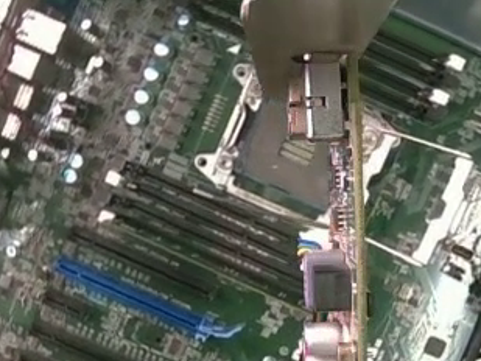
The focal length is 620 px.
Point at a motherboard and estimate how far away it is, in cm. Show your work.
Position in the image: (136, 310)
Edge pixels: (1, 131), (460, 344)
Apparent size = √((460 − 1)² + (344 − 131)²) = 506 px
Physical size ≈ 28.9 cm
Distance = focal length × physical size ÷ apparent size = 620 × 28.9 ÷ 506 = 35.4 cm
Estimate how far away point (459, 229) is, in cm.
35.2
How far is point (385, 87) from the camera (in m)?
0.345
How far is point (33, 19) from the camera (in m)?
0.318
